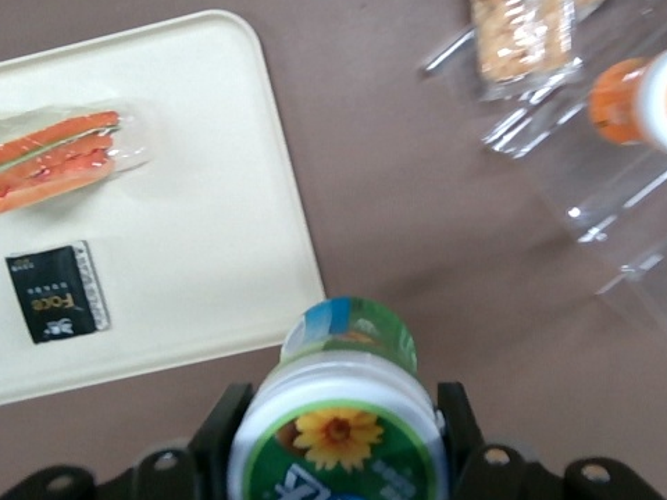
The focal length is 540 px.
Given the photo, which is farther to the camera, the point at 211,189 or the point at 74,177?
the point at 211,189

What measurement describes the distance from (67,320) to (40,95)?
177 millimetres

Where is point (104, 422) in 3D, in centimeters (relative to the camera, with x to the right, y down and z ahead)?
(-19.7, 14.9, 49.1)

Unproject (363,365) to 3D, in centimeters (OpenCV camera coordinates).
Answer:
(0.8, 2.9, 13.4)

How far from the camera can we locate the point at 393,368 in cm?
13.8

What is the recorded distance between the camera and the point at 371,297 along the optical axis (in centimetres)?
44.5

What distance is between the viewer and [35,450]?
0.503 meters

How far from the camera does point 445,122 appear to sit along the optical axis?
40.8cm

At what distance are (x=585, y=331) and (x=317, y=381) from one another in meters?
0.376

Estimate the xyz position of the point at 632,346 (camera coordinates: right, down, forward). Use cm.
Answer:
(25.3, 8.2, 43.4)

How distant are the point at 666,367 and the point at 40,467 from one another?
551mm

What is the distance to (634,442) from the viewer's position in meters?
0.452

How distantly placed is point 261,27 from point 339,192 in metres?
0.140

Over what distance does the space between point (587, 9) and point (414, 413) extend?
329 millimetres

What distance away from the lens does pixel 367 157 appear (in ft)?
1.380

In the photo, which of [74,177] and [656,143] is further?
[74,177]

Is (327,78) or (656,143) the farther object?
(327,78)

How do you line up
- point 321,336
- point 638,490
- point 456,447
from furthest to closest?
point 321,336
point 456,447
point 638,490

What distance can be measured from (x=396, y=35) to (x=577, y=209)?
198mm

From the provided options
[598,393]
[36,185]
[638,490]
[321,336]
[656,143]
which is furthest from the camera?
[598,393]

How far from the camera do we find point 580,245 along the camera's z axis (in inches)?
16.52

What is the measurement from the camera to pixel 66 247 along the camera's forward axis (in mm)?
432

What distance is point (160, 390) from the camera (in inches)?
18.89
